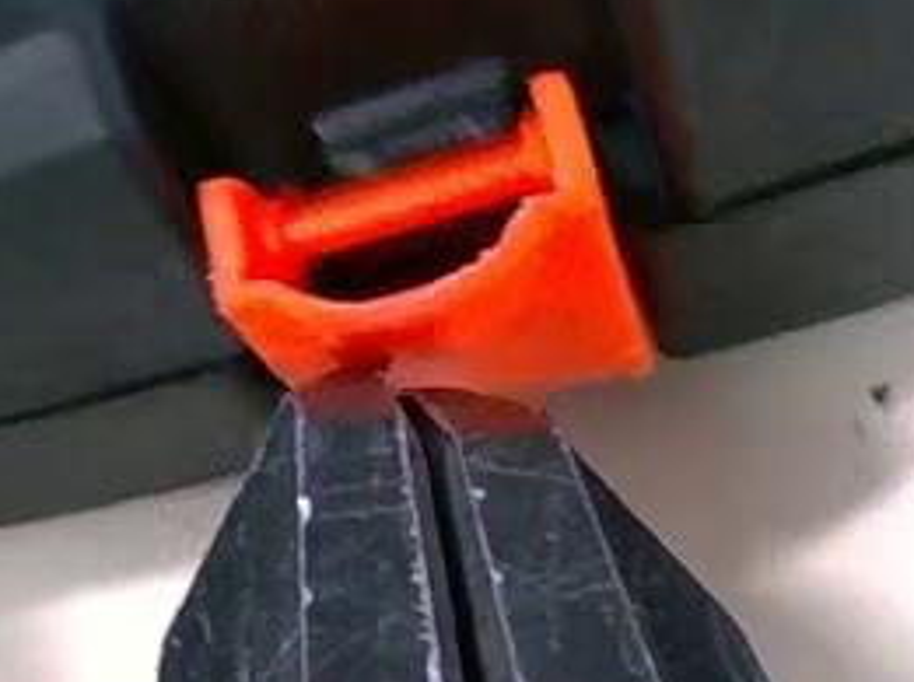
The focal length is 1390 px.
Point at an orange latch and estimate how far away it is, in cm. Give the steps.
Location: (537, 313)
Endpoints: (240, 333), (608, 218)
Apparent size = √((608 - 240)² + (333 - 218)²) = 386 px
Physical size ≈ 2.7 cm
Depth = focal length × physical size / apparent size = 1390 × 2.7 / 386 = 9.7 cm
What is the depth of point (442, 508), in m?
0.08
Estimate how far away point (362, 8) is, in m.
0.10
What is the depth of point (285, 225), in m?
0.11
